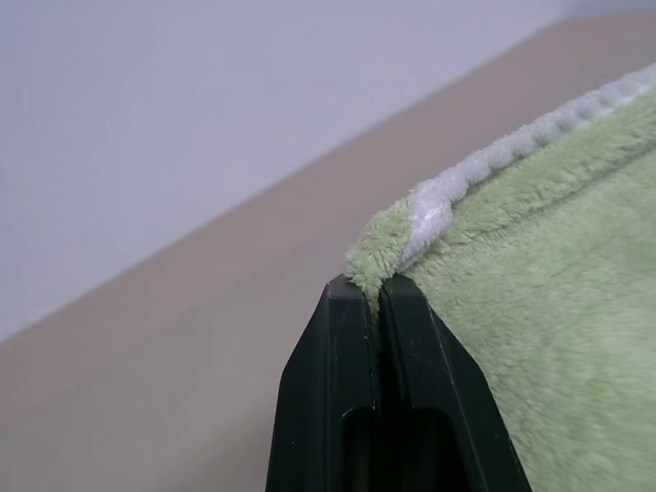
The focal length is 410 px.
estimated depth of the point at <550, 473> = 7.3 cm
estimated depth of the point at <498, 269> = 10.1 cm
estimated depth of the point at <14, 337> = 52.1 cm
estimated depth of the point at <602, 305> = 9.7 cm
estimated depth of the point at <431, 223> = 9.2 cm
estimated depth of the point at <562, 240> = 10.5 cm
